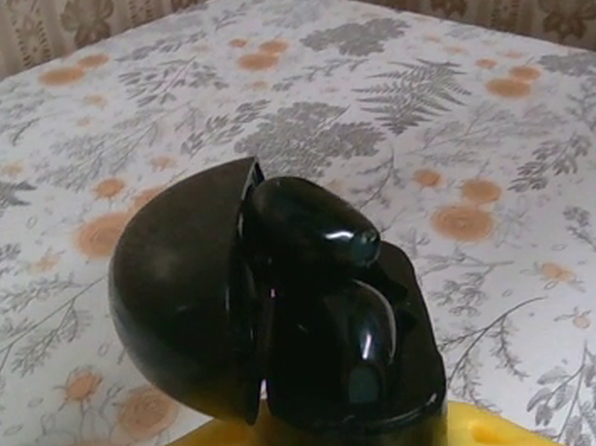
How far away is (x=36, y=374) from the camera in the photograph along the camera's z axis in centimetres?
32.9

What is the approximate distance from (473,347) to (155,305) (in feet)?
0.945

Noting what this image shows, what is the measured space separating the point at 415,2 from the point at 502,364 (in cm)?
58.8

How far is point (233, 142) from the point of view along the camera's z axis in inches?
20.12

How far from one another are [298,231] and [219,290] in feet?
0.043

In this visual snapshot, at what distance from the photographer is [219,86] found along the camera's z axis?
1.947 ft

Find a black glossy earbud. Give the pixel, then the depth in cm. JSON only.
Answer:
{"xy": [315, 228], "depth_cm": 7.4}

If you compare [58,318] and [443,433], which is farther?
[58,318]

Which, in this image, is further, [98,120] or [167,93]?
[167,93]

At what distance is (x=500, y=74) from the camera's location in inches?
23.62

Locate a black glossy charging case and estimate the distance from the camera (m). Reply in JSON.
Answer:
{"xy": [351, 376], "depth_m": 0.066}

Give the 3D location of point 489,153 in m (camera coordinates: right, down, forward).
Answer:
(0.144, -0.052, 0.485)

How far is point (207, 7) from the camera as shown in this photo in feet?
2.528

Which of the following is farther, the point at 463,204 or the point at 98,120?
the point at 98,120

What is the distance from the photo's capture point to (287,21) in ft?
2.389

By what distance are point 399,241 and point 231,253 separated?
0.341m

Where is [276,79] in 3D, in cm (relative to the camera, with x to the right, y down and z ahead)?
(-1.9, -13.1, 60.1)

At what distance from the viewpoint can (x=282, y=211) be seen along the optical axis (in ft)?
0.248

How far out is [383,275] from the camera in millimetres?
84
